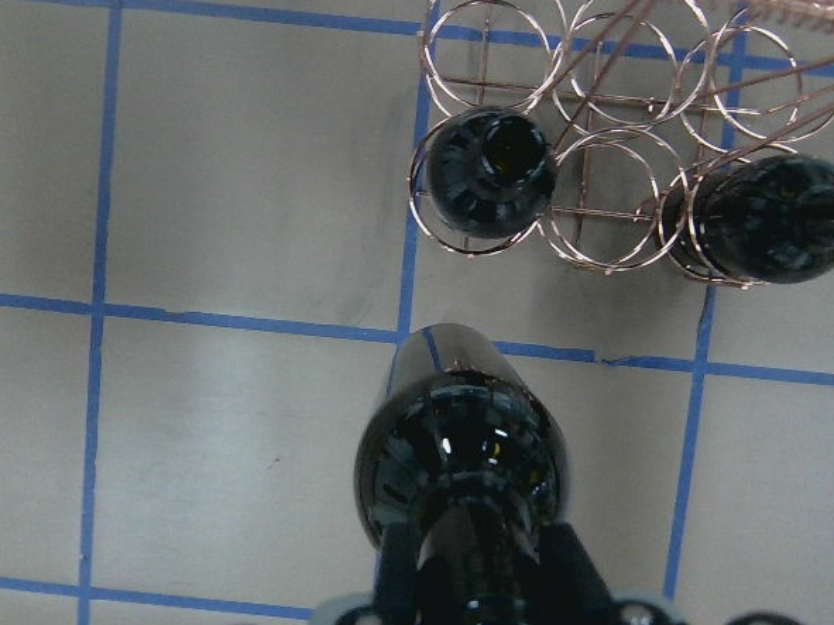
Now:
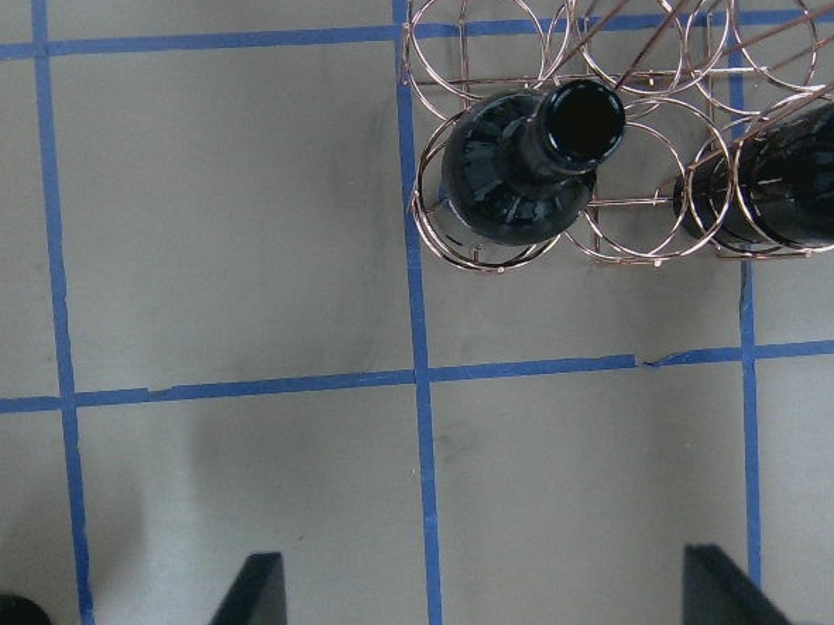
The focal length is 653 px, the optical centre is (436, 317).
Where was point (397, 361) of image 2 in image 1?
[383, 322]
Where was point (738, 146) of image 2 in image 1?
[697, 180]
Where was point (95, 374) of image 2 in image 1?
[123, 290]
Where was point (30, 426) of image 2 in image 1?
[64, 326]
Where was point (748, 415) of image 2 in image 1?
[690, 422]
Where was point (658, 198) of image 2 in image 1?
[639, 214]
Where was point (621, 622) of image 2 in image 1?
hidden
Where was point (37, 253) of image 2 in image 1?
[90, 178]
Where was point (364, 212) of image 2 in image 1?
[374, 186]
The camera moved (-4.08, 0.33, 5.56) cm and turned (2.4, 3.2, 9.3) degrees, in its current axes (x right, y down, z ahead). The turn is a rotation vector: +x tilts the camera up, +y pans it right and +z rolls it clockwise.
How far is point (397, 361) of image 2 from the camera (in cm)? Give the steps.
Same point in image 1: (383, 322)
Lens distortion: small
With the camera's turn undone = (383, 322) rotated by (-2.4, -3.2, -9.3) degrees = (350, 361)
Parallax in x = 350 - 397 = -47 px
Pixels from centre = 350 - 436 = -86 px
Depth = (focal length * move right - pixels from centre * move ahead) / parallax = (653 * (-4.08) - (-86) * 5.56) / (-47) = (-2664.24 - (-478.16)) / (-47) = -2186.08 / (-47) = 46.5 cm
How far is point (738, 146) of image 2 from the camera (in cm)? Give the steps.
Same point in image 1: (697, 180)
Lens distortion: small
With the camera's turn undone = (697, 180) rotated by (-2.4, -3.2, -9.3) degrees = (631, 174)
Parallax in x = 631 - 738 = -107 px
Pixels from centre = 631 - 436 = 195 px
Depth = (focal length * move right - pixels from centre * move ahead) / parallax = (653 * (-4.08) - 195 * 5.56) / (-107) = (-2664.24 - 1084.2) / (-107) = -3748.44 / (-107) = 35.0 cm
